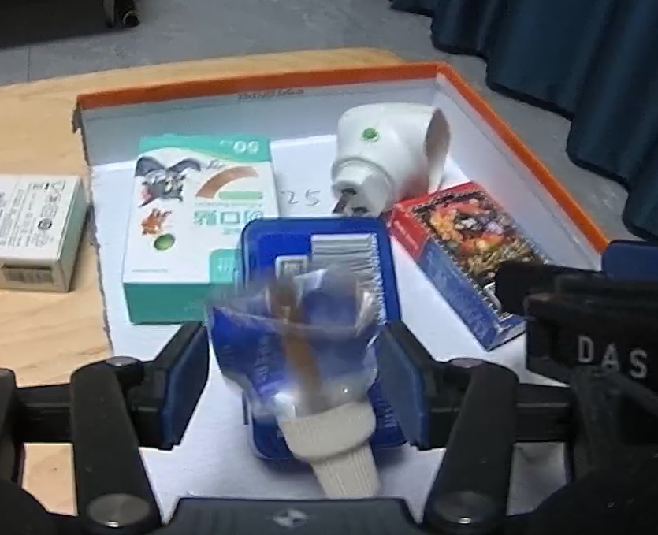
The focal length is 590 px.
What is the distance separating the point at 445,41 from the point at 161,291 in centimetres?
123.3

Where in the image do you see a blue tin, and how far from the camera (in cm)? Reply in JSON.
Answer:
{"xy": [360, 231], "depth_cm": 22.3}

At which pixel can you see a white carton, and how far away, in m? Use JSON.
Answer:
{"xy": [4, 231], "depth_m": 0.247}

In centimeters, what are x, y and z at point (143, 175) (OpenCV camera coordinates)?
(-9.0, -4.4, 27.3)

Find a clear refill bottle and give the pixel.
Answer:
(305,357)

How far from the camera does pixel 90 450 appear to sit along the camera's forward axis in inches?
2.98

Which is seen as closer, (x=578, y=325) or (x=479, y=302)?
(x=578, y=325)

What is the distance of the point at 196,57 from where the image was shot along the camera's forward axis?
3.738 ft

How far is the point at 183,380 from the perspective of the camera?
0.122 metres

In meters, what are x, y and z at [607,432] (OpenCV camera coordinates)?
(0.042, 0.026, 0.079)

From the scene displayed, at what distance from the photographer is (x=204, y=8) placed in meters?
1.304

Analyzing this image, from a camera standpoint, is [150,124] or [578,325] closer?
[578,325]

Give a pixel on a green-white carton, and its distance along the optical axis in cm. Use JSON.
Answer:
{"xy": [201, 215], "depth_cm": 25.9}

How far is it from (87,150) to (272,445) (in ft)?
0.666

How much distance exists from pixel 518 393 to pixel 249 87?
26.6 centimetres

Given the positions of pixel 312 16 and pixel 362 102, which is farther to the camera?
pixel 312 16

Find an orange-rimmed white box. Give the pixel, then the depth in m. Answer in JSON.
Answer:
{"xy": [526, 152], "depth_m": 0.309}

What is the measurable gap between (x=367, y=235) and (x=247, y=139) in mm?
112

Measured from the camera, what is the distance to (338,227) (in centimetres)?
22.2

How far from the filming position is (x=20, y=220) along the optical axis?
253 millimetres

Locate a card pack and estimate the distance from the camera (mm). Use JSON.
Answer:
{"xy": [462, 262], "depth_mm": 281}

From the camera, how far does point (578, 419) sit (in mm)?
90

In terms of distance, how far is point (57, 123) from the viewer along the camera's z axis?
344mm
